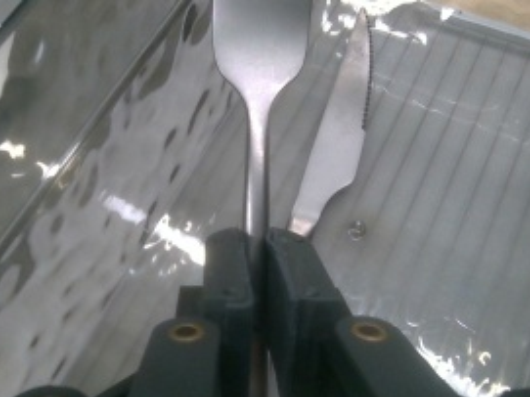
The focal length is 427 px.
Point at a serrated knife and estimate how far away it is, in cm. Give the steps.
Location: (341, 118)
Edge pixels: (323, 121), (364, 134)
Size in pixels = √((364 - 323)² + (134 - 121)²) = 43 px
Physical size ≈ 1.9 cm
Distance = focal length × physical size / size in pixels = 427 × 1.9 / 43 = 18.9 cm
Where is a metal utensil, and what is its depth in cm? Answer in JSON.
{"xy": [259, 59], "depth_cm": 9.2}
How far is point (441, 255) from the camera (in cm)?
16.9
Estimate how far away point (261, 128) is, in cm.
9.0
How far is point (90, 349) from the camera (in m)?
0.17
